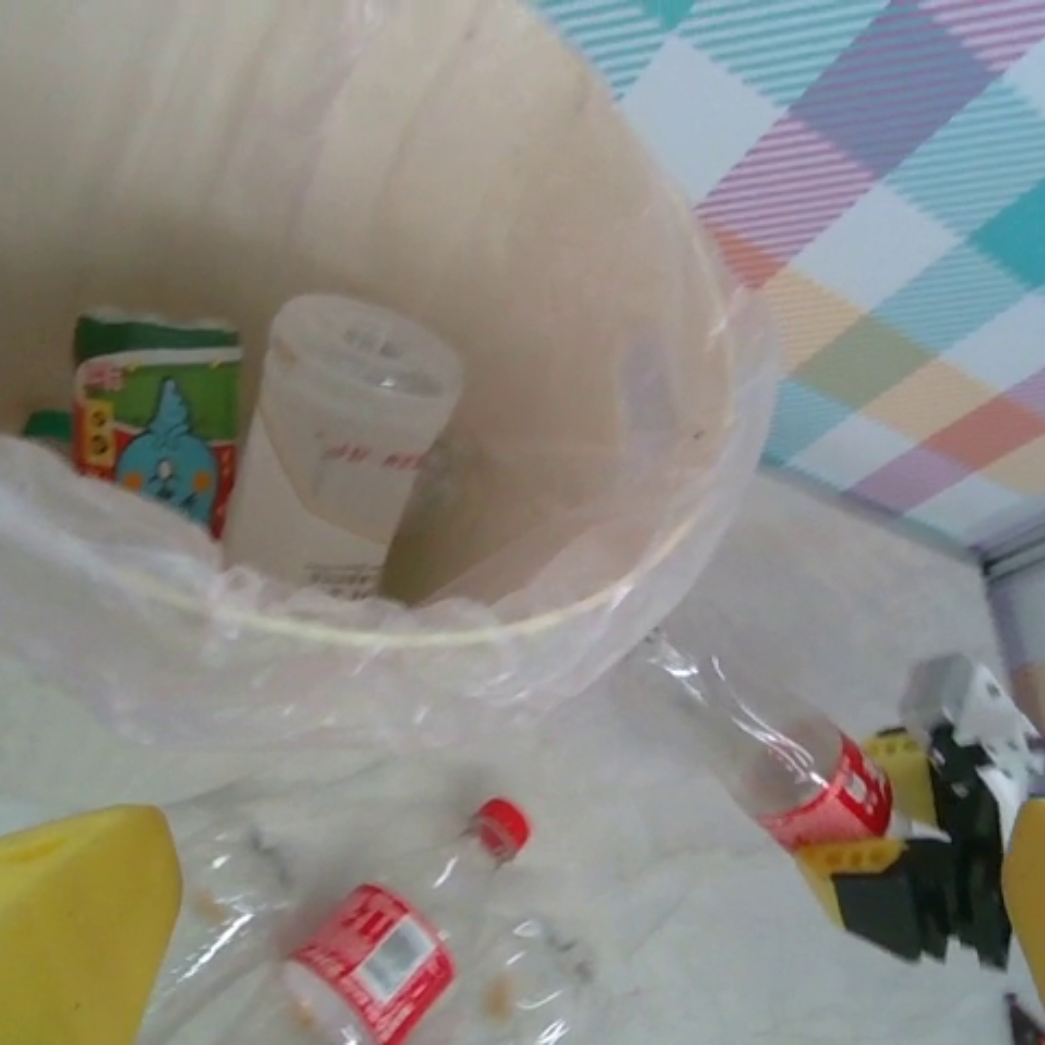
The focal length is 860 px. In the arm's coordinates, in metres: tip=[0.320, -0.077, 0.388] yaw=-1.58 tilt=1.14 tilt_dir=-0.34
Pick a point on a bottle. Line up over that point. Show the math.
Bottle: at (780, 756)
Going straight down, the gripper lands at: (72, 1019)
Gap right in the image ≈ 0.253 m
Gap up in the image ≈ 0.107 m
Image right, in the arm's axes = (cos(yaw), sin(yaw)) = (cos(-1.58), sin(-1.58)) = (-0.009, -1.000)
Image up, in the arm's axes = (-sin(yaw), cos(yaw)) = (1.000, -0.009)
Move = gap right × image right + gap up × image up = 0.253 × (-0.009, -1.000) + 0.107 × (1.000, -0.009) = (0.105, -0.254) m
New position = tip + move = (0.320, -0.077) + (0.105, -0.254) = (0.425, -0.331) m
Length of the move = √(0.105² + (-0.254)²) = 0.275 m
Lined up before the move (within 0.02 m)? 0.275 ≥ 0.02, so no
